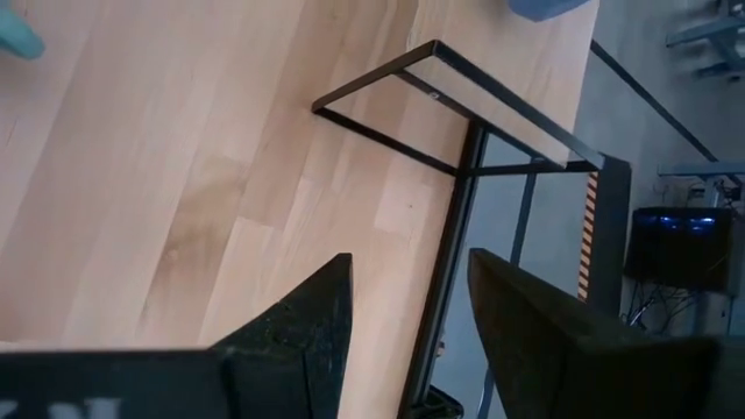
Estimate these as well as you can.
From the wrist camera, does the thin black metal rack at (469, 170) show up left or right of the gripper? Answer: right
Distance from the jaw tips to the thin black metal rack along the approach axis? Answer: 354 mm
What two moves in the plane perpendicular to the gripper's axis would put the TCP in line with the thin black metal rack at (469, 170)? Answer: right: 110 mm / down: 65 mm
